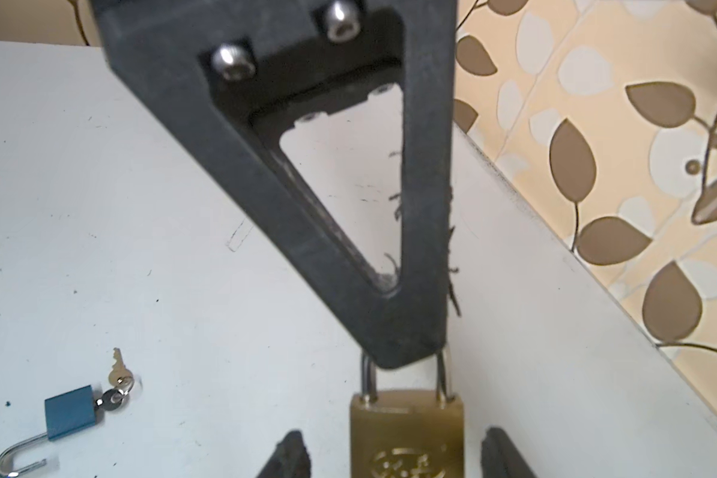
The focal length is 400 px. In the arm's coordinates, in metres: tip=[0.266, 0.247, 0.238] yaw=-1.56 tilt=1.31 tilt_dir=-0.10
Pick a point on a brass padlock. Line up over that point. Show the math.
Brass padlock: at (405, 422)
Spot straight below the gripper: (393, 451)
Error right in the image ~ -0.004 m
Error up in the image ~ -0.001 m
Image right, in the arm's axes = (cos(yaw), sin(yaw)) = (cos(-1.56), sin(-1.56)) = (0.011, -1.000)
Image up, in the arm's axes = (-sin(yaw), cos(yaw)) = (1.000, 0.011)
Move = error right * image right + error up * image up = -0.004 * (0.011, -1.000) + (-0.001) * (1.000, 0.011) = (-0.001, 0.004) m
Goal = tip + move = (0.266, 0.247) + (-0.001, 0.004) = (0.265, 0.251) m
Distance to move = sqrt((-0.001)**2 + 0.004**2) = 0.004 m
Already lined up (within 0.02 m)? 0.004 < 0.02, so yes
